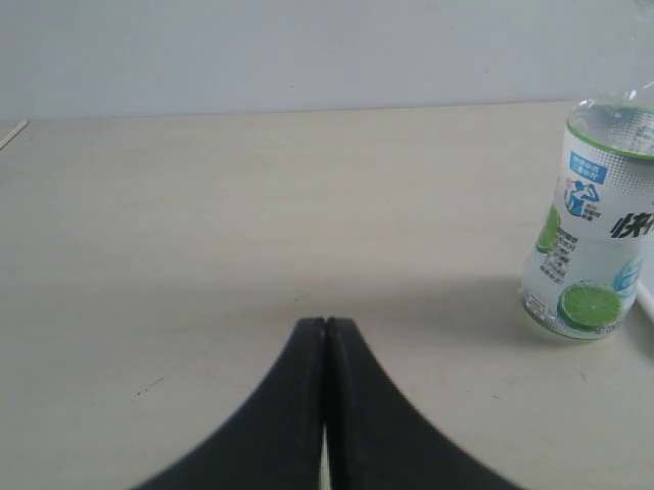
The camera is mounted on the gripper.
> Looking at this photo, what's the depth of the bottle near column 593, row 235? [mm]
304 mm
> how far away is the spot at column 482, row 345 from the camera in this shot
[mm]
341 mm
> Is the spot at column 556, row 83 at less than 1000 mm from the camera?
Yep
